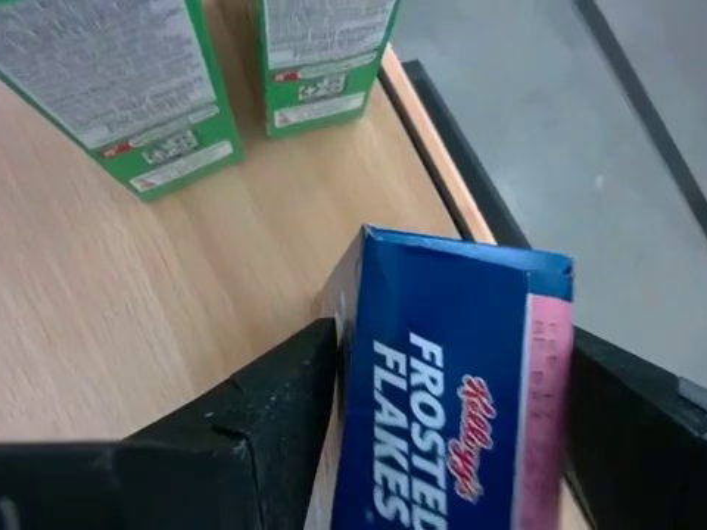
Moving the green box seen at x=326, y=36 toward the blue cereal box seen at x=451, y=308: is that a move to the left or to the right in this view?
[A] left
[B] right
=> [B]
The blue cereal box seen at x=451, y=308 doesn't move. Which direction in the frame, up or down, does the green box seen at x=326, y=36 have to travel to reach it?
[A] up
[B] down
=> [B]
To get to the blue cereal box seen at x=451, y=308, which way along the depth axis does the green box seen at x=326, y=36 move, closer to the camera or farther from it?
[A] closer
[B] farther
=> [A]
